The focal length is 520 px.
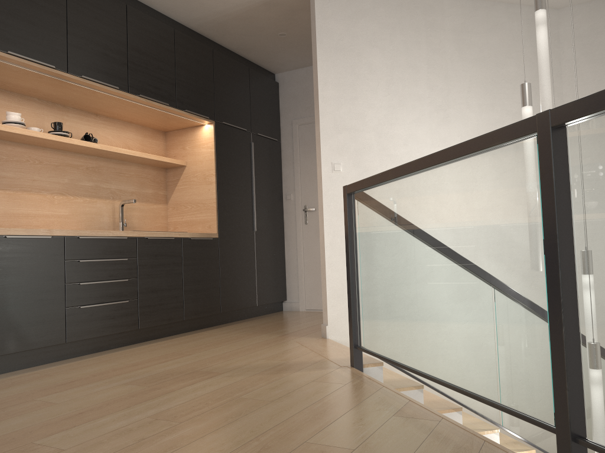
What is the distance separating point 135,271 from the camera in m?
3.92

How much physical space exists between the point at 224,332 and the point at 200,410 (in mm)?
2180

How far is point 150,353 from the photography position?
3.54m

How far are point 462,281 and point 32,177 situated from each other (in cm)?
330

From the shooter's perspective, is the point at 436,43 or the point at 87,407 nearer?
the point at 87,407

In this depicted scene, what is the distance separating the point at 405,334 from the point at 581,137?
1221 mm

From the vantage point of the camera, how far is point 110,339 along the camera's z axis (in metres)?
3.74

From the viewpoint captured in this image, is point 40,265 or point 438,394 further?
point 438,394

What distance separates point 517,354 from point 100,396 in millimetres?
1858

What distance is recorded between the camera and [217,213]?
483 cm

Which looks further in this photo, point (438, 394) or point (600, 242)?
point (438, 394)

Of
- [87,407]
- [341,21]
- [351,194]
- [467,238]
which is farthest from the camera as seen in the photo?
[341,21]

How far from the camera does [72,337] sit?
3.42 meters

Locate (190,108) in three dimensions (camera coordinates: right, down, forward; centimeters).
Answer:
(-98, -104, 459)

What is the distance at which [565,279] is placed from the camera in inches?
55.6

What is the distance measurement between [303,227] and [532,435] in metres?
3.20

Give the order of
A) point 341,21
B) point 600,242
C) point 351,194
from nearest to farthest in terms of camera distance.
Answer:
point 600,242 → point 351,194 → point 341,21

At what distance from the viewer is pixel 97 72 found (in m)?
3.72

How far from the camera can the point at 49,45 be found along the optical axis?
3393 mm

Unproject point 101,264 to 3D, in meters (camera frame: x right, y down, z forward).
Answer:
(-1.40, 0.27, 3.65)

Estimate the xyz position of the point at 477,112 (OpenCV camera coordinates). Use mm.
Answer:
(1439, -938, 4319)

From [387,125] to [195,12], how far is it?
190 centimetres

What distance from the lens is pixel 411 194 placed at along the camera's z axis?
2.24 meters
